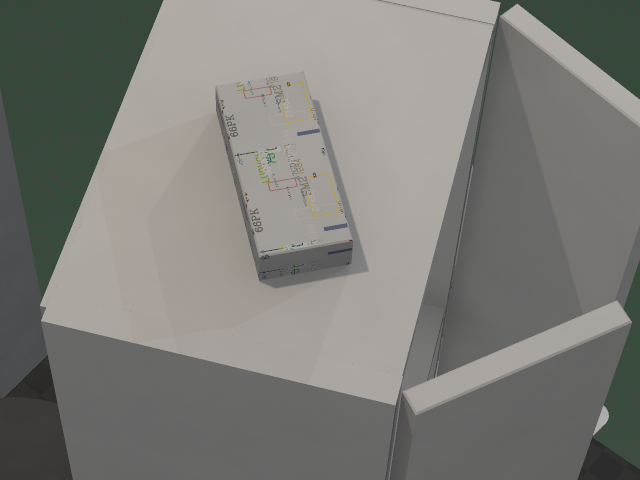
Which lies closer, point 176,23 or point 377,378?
point 377,378

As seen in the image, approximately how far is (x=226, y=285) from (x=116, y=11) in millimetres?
1988

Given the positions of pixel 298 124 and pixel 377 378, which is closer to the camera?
pixel 377 378

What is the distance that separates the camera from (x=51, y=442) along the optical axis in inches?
57.73

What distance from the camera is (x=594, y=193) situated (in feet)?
3.23

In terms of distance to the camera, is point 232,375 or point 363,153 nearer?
point 232,375

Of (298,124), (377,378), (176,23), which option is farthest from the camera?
(176,23)

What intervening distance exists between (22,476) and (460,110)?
68.4 cm

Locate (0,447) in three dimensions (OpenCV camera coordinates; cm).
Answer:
(-26.9, 17.5, 146.6)

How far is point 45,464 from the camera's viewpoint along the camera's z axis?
1462 mm

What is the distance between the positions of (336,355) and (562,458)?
18.7 cm

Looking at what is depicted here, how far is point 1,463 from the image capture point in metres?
1.46

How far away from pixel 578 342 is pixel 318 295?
0.13 metres

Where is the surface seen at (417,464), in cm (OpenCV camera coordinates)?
(4.8, 11.1, 86.4)

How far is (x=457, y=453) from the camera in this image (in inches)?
34.53

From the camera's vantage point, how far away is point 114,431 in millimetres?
916

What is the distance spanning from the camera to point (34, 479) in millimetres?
1455

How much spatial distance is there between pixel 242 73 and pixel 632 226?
236 millimetres

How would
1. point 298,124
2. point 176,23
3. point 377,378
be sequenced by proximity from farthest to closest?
point 176,23
point 298,124
point 377,378

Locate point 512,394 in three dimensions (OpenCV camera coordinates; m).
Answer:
(0.094, 0.075, 0.849)

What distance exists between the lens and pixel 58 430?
4.817 feet

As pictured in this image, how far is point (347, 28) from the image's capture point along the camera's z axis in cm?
94.4
